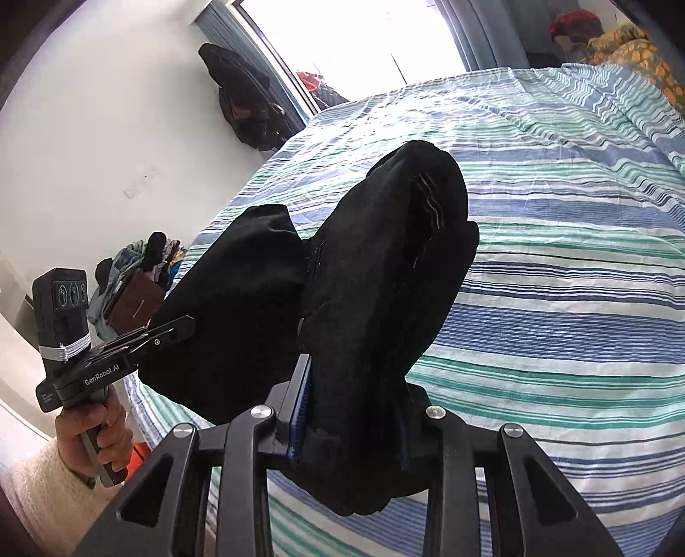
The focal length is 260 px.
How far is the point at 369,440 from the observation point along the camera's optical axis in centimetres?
9.1

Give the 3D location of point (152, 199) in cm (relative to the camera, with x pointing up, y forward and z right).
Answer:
(74.4, 156.2, -152.3)

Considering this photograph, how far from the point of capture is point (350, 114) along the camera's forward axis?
1119 millimetres

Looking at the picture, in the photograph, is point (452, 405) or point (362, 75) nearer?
point (452, 405)

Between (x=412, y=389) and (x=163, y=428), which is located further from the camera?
(x=163, y=428)

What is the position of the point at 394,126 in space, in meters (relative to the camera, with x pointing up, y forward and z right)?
(0.554, 0.734, 0.162)

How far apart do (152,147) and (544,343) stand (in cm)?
251.4

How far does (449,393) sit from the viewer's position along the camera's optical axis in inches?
8.60

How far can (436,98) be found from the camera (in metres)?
0.786

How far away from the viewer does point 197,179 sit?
1856mm

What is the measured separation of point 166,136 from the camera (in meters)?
1.537

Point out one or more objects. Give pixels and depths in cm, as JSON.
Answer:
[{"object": "pants", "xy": [385, 279], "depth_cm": 9.7}]

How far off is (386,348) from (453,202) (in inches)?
2.56

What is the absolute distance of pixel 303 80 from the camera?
221.1 cm

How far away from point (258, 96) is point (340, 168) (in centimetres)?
195.9

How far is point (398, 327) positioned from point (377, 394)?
27 mm

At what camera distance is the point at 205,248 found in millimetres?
777

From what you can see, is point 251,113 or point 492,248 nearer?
point 492,248
